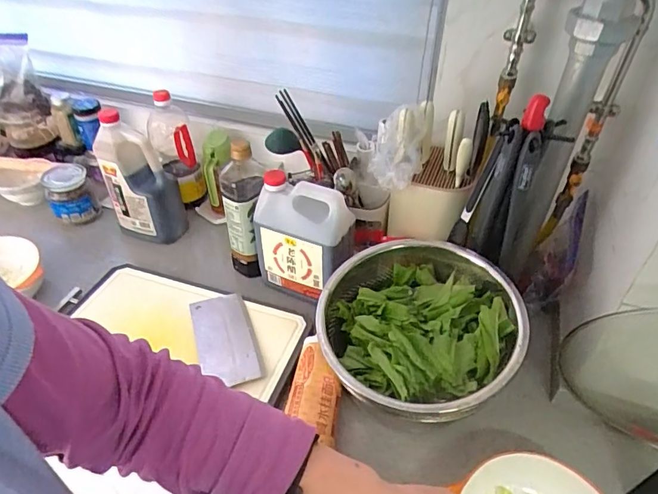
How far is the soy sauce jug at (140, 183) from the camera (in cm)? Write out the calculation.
Endpoints: (112, 107), (161, 243)
True span ~ 29.5 cm
Apparent span = sqrt((161 - 112)**2 + (243 - 107)**2) = 145 px
Focal length ~ 470 px
Depth = focal length * true span / apparent span = 470 * 29.5 / 145 = 95.6 cm
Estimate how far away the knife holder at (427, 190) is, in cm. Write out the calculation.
Endpoints: (441, 146), (391, 236)
True span ~ 18.2 cm
Apparent span = sqrt((441 - 391)**2 + (236 - 146)**2) = 103 px
Depth = focal length * true span / apparent span = 470 * 18.2 / 103 = 83.0 cm
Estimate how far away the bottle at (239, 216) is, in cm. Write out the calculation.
Endpoints: (244, 138), (237, 271)
True span ~ 24.5 cm
Apparent span = sqrt((244 - 237)**2 + (271 - 138)**2) = 133 px
Depth = focal length * true span / apparent span = 470 * 24.5 / 133 = 86.6 cm
